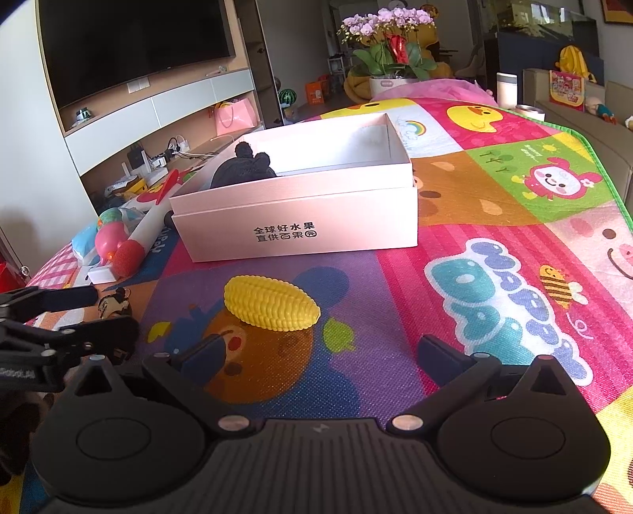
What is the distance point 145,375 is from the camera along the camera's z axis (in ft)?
0.24

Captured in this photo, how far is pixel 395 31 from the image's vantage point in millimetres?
878

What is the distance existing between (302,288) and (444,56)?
4547 mm

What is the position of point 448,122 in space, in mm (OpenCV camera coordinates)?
(227, -256, 445)

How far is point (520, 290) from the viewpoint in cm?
17.8

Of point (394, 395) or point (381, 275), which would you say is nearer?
point (394, 395)

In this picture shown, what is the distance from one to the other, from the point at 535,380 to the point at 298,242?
191mm

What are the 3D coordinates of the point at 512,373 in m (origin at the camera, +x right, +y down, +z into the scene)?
(0.060, 0.033, 0.074)

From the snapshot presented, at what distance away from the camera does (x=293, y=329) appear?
169mm

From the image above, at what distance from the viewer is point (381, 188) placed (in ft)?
0.64

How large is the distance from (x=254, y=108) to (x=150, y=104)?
1097 millimetres

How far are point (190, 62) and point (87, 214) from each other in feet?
4.21

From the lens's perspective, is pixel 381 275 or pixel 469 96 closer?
pixel 381 275

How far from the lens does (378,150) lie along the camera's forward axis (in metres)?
0.35

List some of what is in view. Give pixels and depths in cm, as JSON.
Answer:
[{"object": "yellow plastic corn cob", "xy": [271, 303], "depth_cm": 16.7}]

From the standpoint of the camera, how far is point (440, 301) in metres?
0.18

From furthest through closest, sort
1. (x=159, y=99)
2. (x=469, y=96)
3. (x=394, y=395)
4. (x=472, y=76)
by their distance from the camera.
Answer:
1. (x=472, y=76)
2. (x=159, y=99)
3. (x=469, y=96)
4. (x=394, y=395)

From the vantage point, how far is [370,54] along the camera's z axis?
0.99 m
